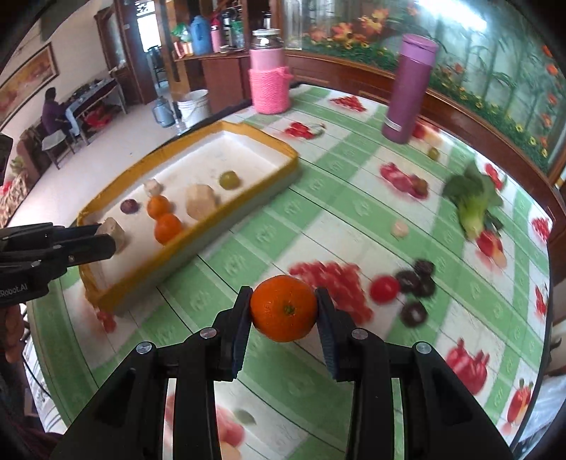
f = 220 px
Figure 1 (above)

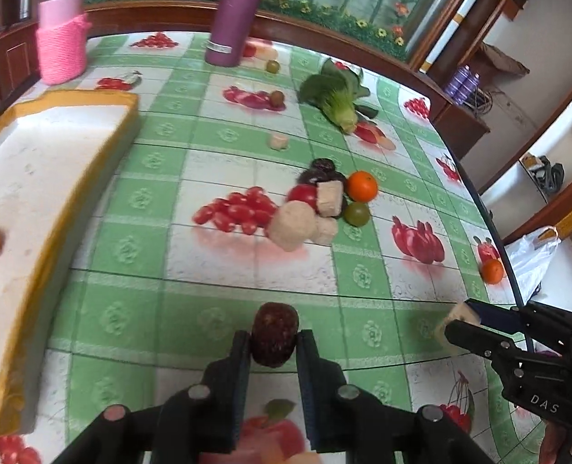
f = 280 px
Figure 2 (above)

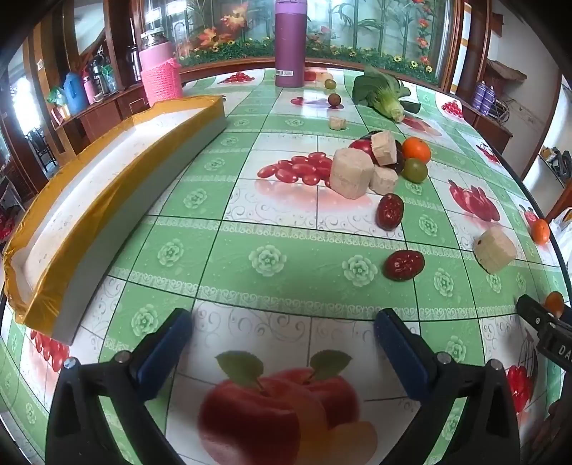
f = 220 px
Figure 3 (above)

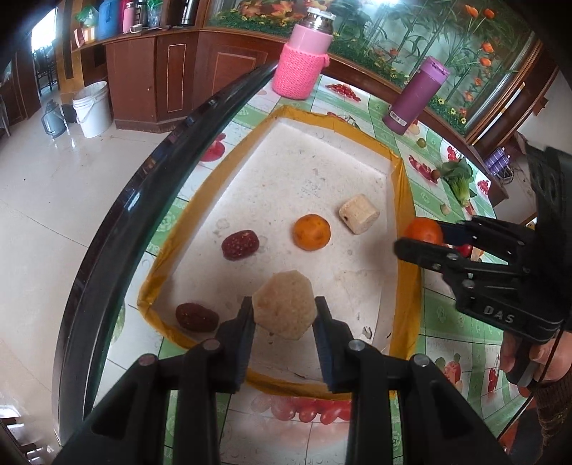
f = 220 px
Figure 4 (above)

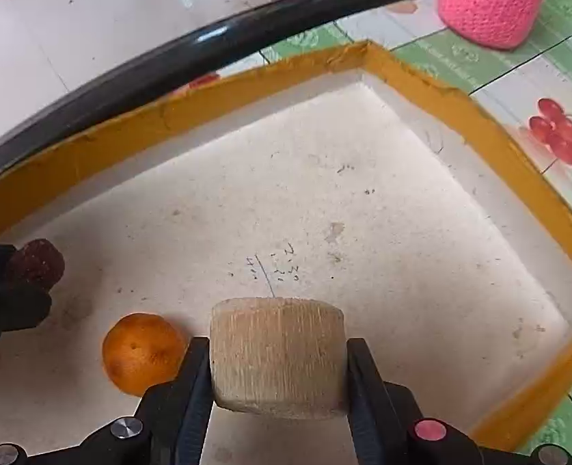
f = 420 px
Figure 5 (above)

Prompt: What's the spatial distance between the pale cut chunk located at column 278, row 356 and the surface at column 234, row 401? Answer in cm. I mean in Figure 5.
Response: roughly 1.6 cm

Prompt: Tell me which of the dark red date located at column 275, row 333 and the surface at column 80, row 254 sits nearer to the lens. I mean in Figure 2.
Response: The dark red date located at column 275, row 333, I think.

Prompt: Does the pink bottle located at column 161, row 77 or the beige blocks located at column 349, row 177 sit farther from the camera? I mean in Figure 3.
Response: The pink bottle lies farther out.

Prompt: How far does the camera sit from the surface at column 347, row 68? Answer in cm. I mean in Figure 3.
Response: It's about 81.9 cm away.

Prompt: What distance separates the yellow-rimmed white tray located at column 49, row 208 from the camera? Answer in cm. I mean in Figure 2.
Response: It's 16.8 cm away.

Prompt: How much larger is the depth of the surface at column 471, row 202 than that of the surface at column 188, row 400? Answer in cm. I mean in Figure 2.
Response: by 37.0 cm

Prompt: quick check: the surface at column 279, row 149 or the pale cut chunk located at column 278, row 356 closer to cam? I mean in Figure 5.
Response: The pale cut chunk located at column 278, row 356, I think.

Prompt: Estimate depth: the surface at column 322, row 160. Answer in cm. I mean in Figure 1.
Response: Maybe 30.9 cm.

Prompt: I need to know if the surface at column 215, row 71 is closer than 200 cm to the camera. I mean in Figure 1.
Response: yes

